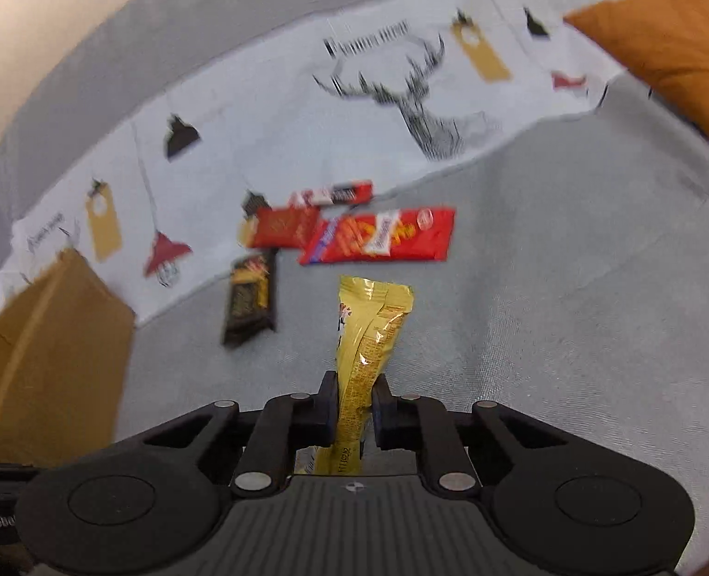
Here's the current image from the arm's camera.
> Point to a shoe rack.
I don't see the shoe rack anywhere in the frame.
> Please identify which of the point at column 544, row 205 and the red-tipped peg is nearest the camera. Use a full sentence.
No red-tipped peg in view, so I can't say.
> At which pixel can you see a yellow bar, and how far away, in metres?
column 366, row 340, 0.126 metres
